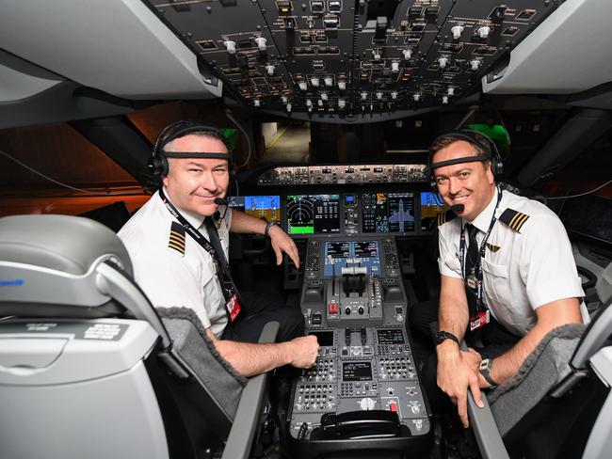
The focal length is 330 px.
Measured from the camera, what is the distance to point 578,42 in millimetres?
1189

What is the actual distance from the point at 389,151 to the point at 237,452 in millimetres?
3770

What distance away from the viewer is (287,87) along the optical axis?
1.81m

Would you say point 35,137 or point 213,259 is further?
point 35,137

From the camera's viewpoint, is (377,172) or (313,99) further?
(377,172)

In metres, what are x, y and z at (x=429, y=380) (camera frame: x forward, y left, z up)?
(1.47, -0.55, -0.67)

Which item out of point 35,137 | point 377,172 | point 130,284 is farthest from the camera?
point 35,137

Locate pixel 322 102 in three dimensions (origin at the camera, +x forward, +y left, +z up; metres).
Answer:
(2.06, -0.10, 0.80)

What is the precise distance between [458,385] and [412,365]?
544 mm

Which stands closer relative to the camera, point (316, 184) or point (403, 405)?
point (403, 405)

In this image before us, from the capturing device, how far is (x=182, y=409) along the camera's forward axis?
84 cm

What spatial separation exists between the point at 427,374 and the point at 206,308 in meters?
1.02

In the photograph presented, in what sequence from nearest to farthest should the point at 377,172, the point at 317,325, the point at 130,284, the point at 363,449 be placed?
the point at 130,284 < the point at 363,449 < the point at 317,325 < the point at 377,172

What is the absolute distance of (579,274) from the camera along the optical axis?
200cm

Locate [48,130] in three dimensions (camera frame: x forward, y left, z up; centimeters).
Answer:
(659, 514, 198)

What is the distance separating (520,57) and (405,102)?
0.86 m

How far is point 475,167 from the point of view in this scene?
142 centimetres

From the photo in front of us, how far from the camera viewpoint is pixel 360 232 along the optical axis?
2.52m

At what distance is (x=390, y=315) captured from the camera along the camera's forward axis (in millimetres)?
2045

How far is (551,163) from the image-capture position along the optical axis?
7.72ft

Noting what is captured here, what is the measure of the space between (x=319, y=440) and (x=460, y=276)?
0.98 meters

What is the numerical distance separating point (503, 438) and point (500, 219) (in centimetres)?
81

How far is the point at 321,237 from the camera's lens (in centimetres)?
254
